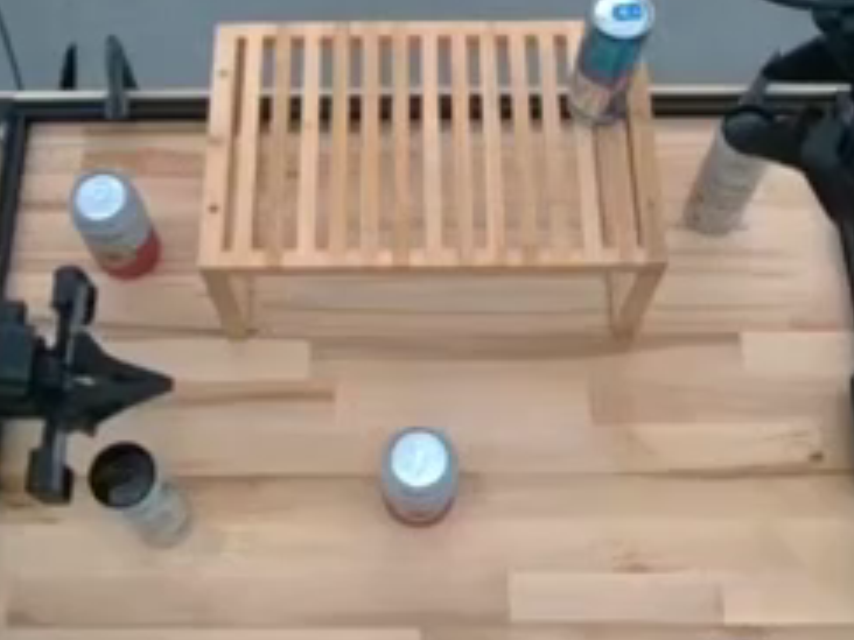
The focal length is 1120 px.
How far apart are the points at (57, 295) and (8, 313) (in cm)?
6.1
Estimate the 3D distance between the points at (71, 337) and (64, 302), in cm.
3.0
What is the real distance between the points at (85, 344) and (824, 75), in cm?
56.8
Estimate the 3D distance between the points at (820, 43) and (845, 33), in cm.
11.8
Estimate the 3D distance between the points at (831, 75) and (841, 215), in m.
0.14
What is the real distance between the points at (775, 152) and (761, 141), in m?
0.01
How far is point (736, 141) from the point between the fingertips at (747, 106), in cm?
3.8
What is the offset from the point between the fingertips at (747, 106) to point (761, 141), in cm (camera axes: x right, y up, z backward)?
-0.4, -2.8, 4.3
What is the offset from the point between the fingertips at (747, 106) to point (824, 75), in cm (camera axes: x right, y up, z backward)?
4.9, 2.0, 0.6
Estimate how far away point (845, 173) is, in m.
0.62
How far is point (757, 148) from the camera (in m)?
0.71
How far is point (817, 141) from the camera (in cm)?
62.2
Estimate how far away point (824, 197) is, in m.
0.64
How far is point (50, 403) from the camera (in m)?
0.84
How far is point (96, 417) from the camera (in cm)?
87.6
